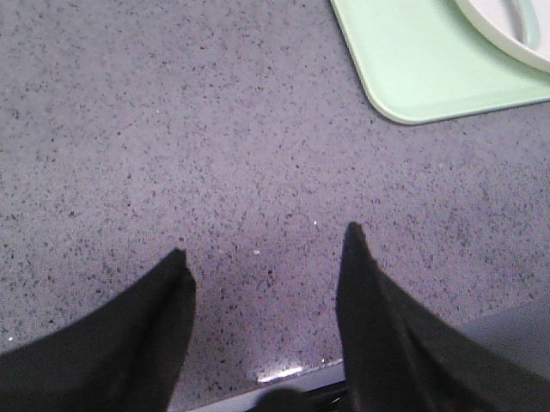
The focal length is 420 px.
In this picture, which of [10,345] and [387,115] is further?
[387,115]

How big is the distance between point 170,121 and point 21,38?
0.12 metres

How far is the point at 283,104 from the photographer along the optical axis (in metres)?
0.32

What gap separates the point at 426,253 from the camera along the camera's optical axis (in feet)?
0.95

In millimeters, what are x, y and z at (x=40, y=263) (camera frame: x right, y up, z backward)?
(-137, -45, -248)

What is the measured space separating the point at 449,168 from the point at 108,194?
0.796 feet

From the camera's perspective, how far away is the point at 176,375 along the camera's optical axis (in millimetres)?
106

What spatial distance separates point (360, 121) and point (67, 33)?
224 mm

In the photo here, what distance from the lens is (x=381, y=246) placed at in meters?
0.29

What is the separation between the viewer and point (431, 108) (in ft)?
1.09

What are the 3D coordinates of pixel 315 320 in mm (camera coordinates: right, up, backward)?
(25, -83, -262)

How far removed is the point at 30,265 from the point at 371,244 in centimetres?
21.1

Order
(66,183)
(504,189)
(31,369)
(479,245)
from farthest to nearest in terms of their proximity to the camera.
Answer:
(504,189), (479,245), (66,183), (31,369)

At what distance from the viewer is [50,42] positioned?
11.90 inches

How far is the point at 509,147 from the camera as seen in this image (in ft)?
1.10

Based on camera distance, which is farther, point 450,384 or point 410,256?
point 410,256

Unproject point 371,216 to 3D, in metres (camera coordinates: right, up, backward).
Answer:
(0.067, -0.021, -0.294)

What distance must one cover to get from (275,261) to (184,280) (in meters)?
0.17

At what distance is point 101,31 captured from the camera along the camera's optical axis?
0.31 metres

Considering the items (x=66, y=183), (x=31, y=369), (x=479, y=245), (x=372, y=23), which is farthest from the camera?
(x=372, y=23)

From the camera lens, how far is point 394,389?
81 millimetres

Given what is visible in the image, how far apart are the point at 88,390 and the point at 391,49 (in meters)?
0.34

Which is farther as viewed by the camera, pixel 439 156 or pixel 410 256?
pixel 439 156
